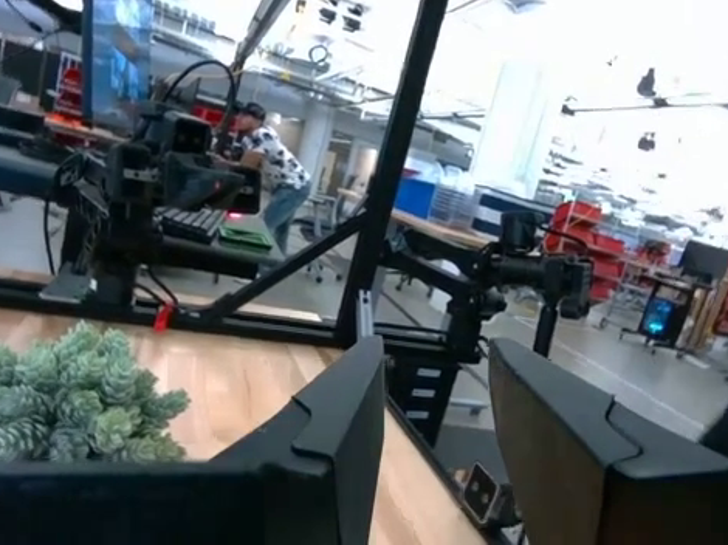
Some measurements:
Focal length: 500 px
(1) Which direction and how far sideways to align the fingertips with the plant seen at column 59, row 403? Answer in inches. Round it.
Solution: 8 in left
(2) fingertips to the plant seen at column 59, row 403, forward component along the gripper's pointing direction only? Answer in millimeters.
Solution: 142 mm
